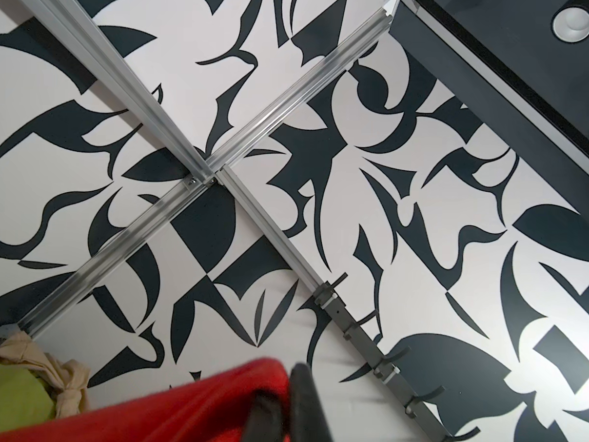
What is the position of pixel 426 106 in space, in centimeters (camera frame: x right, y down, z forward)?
(28.5, -23.4, 70.6)

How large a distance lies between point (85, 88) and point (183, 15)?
0.133 metres

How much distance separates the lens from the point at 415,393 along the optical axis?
0.595 m

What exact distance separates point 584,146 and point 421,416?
196.6 cm

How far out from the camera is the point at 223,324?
635 mm

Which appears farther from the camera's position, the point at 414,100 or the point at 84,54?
the point at 414,100

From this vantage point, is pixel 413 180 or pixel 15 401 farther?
pixel 413 180

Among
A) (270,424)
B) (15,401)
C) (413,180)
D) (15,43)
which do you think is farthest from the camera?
(413,180)

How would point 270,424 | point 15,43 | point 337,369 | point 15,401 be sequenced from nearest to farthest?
point 270,424, point 15,43, point 15,401, point 337,369

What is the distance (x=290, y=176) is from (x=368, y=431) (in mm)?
461

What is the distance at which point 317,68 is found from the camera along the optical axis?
2.253 ft

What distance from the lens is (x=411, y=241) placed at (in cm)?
66.2

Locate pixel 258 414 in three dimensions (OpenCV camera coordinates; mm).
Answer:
(-8, 39, 75)

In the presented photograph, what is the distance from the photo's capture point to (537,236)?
66.4cm

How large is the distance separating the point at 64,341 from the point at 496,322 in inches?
32.24

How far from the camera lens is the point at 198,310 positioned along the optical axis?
63.9 cm

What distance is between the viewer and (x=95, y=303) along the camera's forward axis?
0.639m

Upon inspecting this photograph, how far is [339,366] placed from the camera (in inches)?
24.59

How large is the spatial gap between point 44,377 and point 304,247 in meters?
0.451

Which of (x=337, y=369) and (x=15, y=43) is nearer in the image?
(x=15, y=43)

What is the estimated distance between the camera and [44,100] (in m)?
0.319

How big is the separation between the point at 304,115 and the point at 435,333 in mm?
482

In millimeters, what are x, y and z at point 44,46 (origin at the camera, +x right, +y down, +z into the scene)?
(-228, -149, 279)
